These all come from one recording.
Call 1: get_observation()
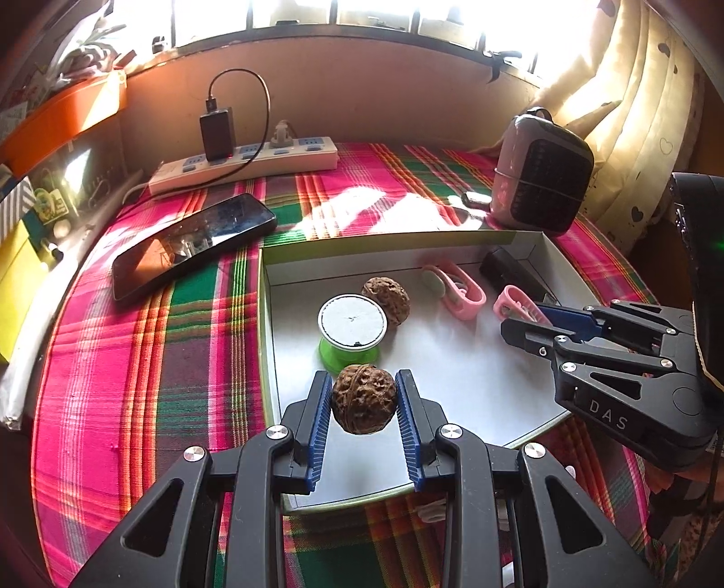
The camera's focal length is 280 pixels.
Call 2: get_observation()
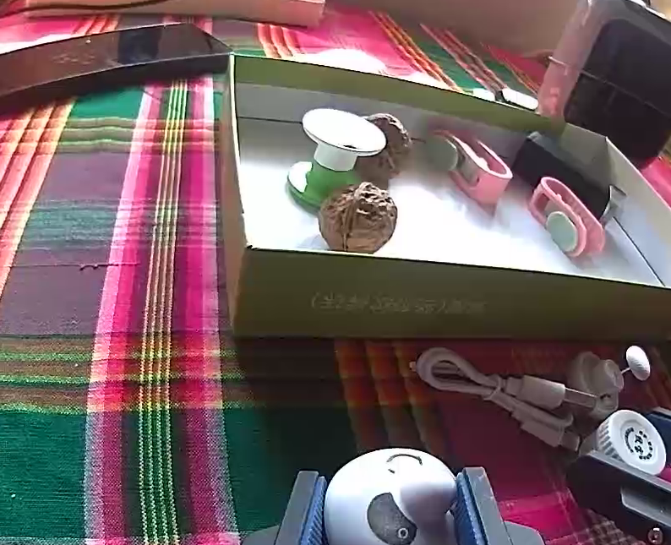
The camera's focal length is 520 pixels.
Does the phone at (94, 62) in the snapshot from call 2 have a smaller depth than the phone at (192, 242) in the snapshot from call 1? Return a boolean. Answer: false
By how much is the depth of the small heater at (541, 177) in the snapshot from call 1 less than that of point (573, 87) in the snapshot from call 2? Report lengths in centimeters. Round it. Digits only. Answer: 12
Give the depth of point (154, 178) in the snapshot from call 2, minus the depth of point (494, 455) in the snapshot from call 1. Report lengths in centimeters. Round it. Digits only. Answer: 14
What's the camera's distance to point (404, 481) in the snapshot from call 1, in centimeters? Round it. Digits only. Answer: 12
